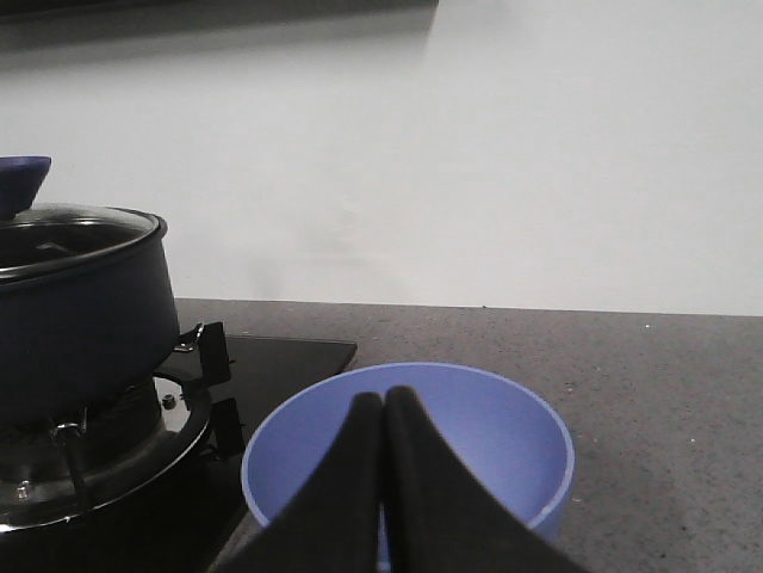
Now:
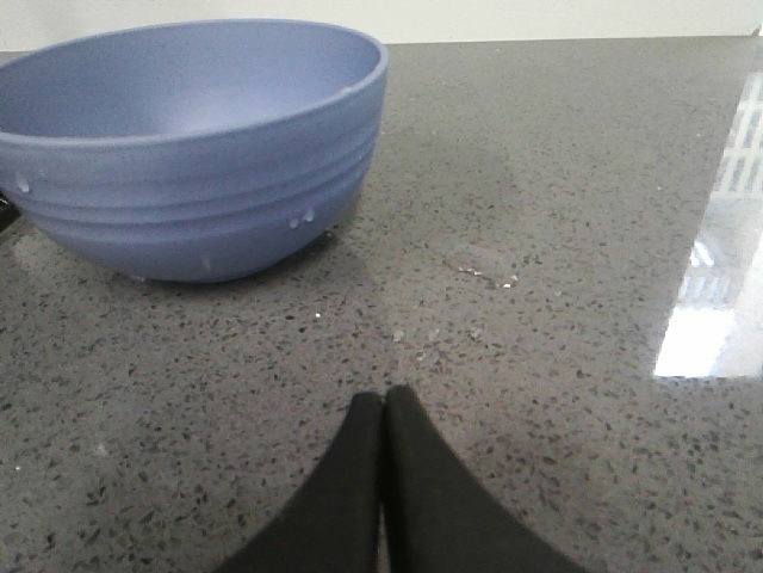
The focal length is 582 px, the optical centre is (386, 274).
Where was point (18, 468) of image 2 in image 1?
out of view
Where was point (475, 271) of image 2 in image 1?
out of view
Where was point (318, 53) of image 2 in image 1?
[502, 399]
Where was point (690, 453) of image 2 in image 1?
out of view
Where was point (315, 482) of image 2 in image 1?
on the gripper
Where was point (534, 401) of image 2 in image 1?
out of view
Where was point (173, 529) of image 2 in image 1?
out of view
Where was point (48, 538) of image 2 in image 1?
out of view
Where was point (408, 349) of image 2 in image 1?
out of view
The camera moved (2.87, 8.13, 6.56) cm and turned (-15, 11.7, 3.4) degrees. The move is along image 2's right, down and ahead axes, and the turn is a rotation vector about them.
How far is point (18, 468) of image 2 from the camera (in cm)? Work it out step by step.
Match in image 1: out of view, so can't triangulate
Estimated depth ≈ 15.9 cm
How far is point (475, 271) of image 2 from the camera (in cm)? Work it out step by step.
Match in image 1: out of view, so can't triangulate
Estimated depth ≈ 22.9 cm
